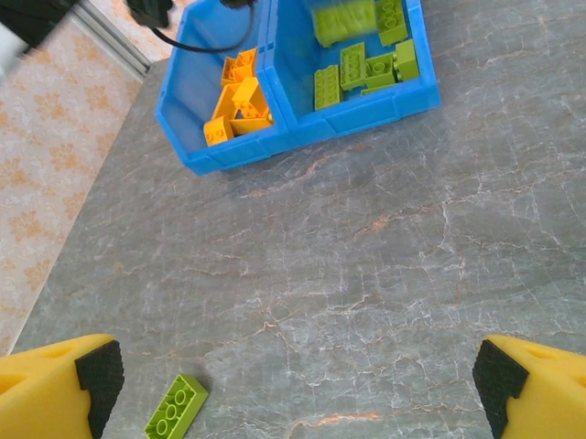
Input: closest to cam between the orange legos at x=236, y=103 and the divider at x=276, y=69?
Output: The divider.
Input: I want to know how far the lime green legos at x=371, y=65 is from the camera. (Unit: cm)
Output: Approximately 41.9 cm.
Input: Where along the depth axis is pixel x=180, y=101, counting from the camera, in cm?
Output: Approximately 45.3 cm.
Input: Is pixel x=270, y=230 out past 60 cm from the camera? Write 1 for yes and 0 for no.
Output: 0
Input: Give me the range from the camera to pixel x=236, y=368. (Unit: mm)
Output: Approximately 357 mm.
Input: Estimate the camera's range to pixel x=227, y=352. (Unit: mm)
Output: Approximately 370 mm.
